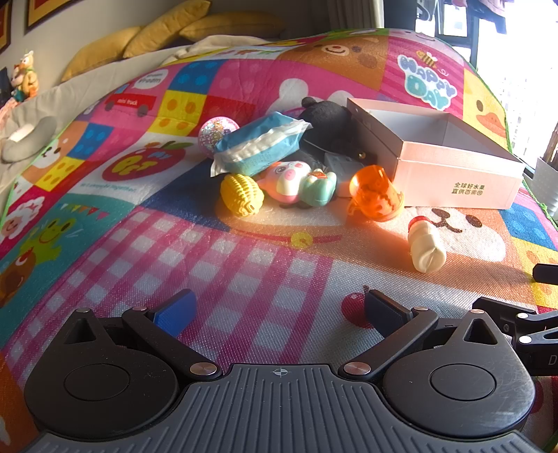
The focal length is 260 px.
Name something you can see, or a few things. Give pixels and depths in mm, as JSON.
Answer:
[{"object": "pink box", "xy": [453, 181], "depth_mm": 218}, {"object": "black plush toy", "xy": [328, 120], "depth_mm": 280}, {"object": "pig toy", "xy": [289, 179], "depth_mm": 211}, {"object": "tissue pack", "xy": [258, 146], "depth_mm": 192}]

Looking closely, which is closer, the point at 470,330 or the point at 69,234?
the point at 470,330

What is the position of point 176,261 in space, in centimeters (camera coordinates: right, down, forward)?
(-7.3, 2.2, 17.4)

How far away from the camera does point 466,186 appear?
22.1cm

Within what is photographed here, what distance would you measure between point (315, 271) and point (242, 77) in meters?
0.377

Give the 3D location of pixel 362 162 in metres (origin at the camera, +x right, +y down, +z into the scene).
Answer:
(0.088, -0.072, 0.263)

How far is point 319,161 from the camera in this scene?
256 millimetres

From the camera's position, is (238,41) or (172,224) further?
(238,41)

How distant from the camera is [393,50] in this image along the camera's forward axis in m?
0.385

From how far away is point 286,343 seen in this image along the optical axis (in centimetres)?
13.0

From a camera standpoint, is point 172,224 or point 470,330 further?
point 172,224

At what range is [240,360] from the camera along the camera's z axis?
0.120 meters

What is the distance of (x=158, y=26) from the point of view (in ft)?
2.383

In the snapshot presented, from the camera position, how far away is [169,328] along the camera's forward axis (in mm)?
102

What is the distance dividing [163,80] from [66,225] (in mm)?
361

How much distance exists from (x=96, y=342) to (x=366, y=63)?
511mm

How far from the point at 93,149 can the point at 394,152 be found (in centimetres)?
52.0

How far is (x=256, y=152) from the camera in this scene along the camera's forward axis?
7.67 inches
